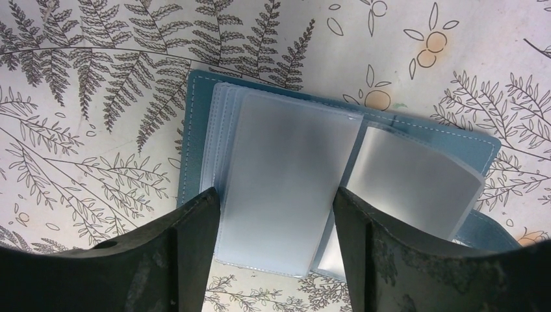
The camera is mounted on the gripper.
The estimated depth of the spot at (x=104, y=15) from the camera is 5 inches.
The range from the camera to the spot at (x=282, y=186) is 5 inches.
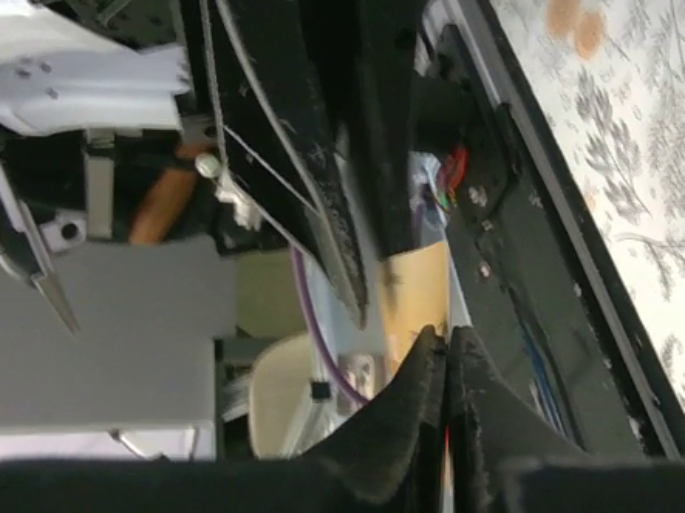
The estimated depth of the spot at (x=370, y=260) from the camera is 8 inches.
The range from the camera to the spot at (x=622, y=255) is 13 inches.
